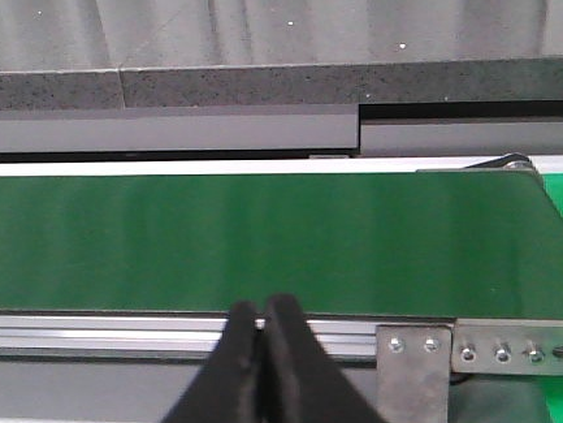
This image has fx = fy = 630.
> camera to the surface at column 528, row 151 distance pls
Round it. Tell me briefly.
About 61 cm from the camera.
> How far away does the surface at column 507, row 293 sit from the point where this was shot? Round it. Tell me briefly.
Estimated at 31 cm.
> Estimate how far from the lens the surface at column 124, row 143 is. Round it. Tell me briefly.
Approximately 65 cm.
